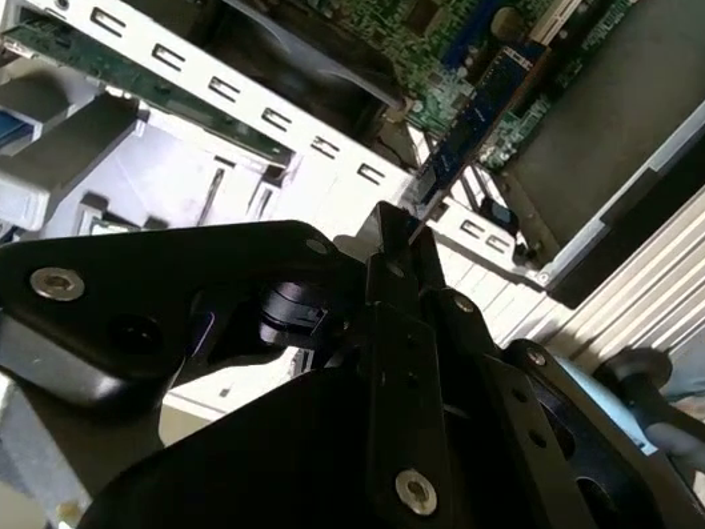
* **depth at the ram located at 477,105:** 14 centimetres
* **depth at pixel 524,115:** 36 centimetres
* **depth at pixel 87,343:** 7 centimetres
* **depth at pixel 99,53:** 30 centimetres
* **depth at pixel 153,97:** 30 centimetres
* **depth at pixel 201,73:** 20 centimetres
